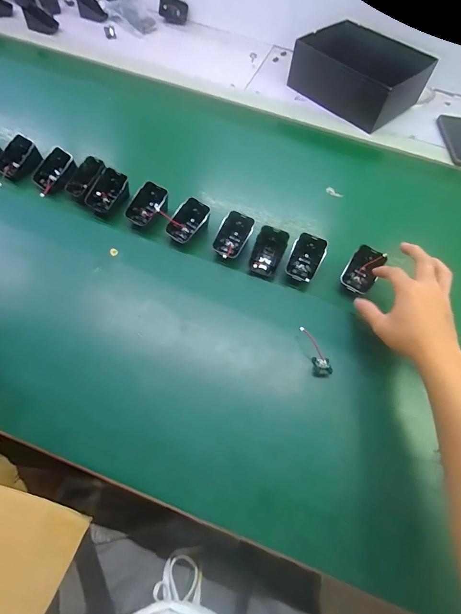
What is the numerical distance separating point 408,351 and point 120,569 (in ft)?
1.49

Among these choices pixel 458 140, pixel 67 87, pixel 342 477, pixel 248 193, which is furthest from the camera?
pixel 248 193

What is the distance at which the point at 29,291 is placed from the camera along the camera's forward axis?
0.45 metres

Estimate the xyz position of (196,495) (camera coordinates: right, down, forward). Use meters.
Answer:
(-0.037, 0.205, 0.350)

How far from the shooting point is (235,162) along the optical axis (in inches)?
38.78

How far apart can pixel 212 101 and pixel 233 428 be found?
0.78 m

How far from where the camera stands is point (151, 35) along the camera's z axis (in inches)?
30.78

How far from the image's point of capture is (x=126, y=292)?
0.45 metres

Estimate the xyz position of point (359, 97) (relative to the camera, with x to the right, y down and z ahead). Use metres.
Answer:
(0.249, -0.403, 0.621)

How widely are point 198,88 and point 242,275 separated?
0.52m

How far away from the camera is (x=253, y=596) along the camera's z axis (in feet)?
1.33

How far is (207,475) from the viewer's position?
359mm

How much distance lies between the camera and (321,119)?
0.68 meters

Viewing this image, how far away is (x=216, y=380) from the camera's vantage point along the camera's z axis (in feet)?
1.30

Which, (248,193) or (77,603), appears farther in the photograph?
(248,193)

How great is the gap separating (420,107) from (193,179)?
63.9 centimetres

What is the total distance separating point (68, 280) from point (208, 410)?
26.7 cm

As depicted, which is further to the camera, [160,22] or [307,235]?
[160,22]

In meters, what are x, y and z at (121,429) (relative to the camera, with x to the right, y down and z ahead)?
(-0.132, 0.147, 0.388)

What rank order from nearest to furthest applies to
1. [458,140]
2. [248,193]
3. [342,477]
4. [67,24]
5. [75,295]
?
[342,477], [75,295], [458,140], [67,24], [248,193]

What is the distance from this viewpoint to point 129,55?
74.6 centimetres

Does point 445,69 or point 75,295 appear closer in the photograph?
point 75,295

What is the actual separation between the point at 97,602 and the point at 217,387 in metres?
0.29
